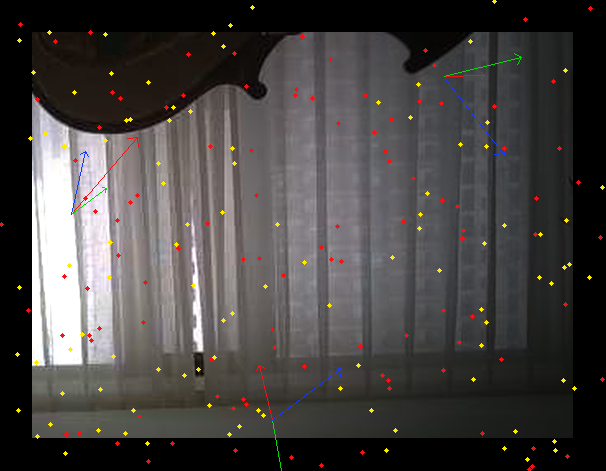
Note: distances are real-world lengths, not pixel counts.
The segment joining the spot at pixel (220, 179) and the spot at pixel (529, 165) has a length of 1.37 metres.
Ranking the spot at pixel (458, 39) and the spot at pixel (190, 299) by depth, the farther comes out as the spot at pixel (190, 299).
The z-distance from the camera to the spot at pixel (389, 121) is 2.82 metres.
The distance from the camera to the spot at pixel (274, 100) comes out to 2.73 metres.
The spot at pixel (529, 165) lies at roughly 2.96 metres from the camera.
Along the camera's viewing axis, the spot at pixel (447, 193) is 2.93 metres out.
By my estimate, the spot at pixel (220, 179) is 2.79 metres from the camera.
